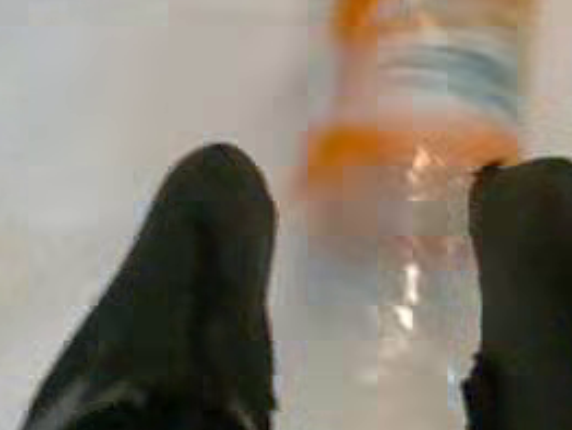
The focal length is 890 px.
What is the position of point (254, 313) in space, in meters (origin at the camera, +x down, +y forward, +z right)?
(0.009, 0.082, -0.003)

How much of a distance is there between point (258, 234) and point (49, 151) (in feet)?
0.571

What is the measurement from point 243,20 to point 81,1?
0.055m

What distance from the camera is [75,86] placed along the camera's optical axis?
269 mm

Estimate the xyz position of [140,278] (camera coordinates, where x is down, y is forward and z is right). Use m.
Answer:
(0.005, 0.079, -0.013)

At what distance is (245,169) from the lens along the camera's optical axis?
0.101 metres

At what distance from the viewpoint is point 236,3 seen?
301mm

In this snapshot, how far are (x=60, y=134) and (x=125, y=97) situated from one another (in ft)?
0.076

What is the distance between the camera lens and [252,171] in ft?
0.336

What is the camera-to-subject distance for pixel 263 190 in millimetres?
101

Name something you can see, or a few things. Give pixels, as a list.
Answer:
- bottle (420, 22)

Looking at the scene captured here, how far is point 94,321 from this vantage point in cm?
7.7

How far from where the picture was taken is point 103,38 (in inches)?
11.18

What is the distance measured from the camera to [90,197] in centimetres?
24.3
